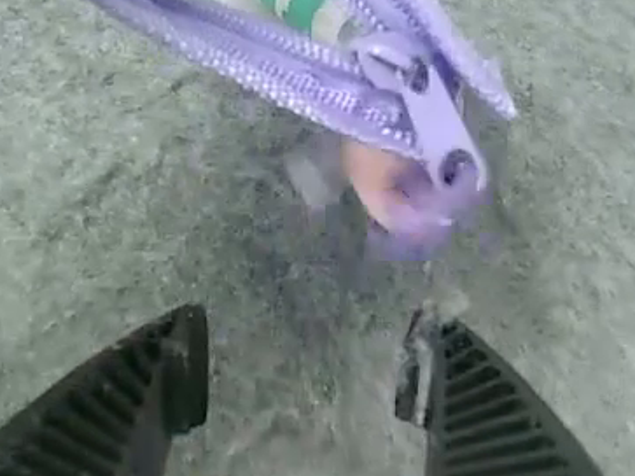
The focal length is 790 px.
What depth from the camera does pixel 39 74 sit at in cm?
28.8

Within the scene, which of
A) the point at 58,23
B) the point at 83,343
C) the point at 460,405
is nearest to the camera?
the point at 460,405

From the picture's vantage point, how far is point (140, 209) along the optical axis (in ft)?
0.899

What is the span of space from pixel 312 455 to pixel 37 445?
166 millimetres

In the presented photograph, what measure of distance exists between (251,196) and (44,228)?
72 millimetres

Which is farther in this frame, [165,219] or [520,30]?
[520,30]

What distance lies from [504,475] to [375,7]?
0.266 feet

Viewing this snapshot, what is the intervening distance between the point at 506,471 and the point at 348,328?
0.579 ft

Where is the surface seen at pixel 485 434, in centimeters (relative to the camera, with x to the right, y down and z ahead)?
(2.0, 2.4, 10.0)

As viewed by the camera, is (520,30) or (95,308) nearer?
(95,308)

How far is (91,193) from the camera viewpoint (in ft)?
0.897

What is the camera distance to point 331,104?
14.2cm

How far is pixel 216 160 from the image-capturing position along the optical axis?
11.25 inches

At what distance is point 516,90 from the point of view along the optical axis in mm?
318

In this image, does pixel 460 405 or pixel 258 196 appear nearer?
pixel 460 405

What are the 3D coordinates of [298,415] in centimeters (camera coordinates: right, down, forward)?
(-0.6, 5.6, 25.6)

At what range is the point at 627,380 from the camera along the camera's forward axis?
27.9 cm

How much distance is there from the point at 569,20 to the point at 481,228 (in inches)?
4.33

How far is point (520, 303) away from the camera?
0.283m

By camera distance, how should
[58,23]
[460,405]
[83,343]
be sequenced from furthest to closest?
1. [58,23]
2. [83,343]
3. [460,405]

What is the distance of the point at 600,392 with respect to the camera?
0.904 ft

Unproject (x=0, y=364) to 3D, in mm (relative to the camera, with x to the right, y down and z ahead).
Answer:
(-100, 40, 248)
